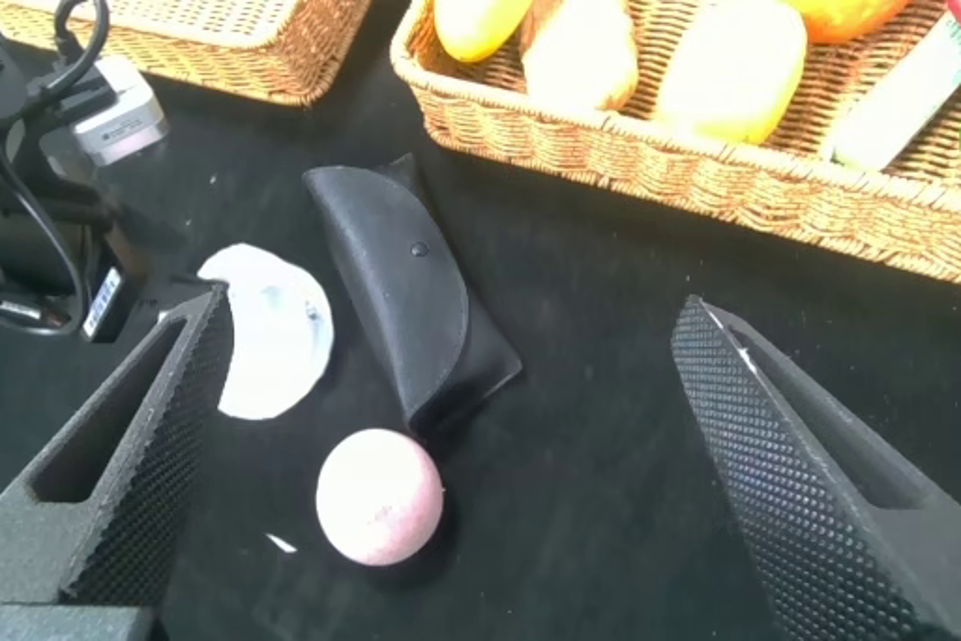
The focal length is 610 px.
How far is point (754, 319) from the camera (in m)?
0.307
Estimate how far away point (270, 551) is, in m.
0.359
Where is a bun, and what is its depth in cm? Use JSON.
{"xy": [381, 495], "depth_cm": 30.4}
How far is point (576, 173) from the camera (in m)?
0.350
